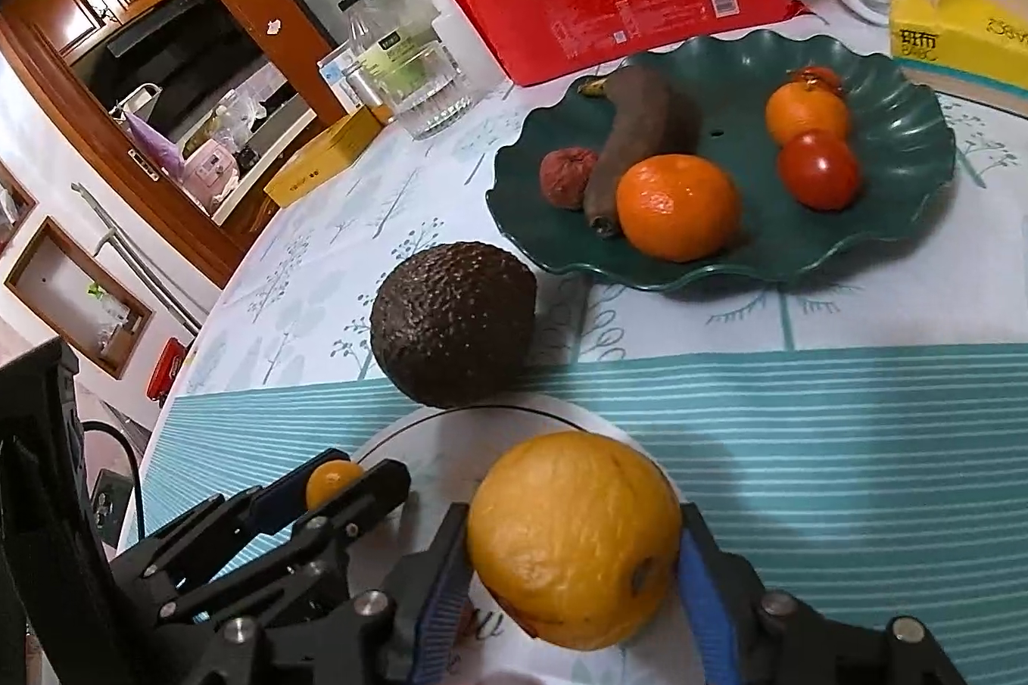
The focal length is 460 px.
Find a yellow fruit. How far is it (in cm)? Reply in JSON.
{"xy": [572, 533], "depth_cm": 9.3}
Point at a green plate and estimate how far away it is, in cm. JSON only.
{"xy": [901, 140], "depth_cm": 14.7}
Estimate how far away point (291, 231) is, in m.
0.465
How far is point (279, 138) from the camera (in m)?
1.235
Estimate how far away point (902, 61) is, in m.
0.173
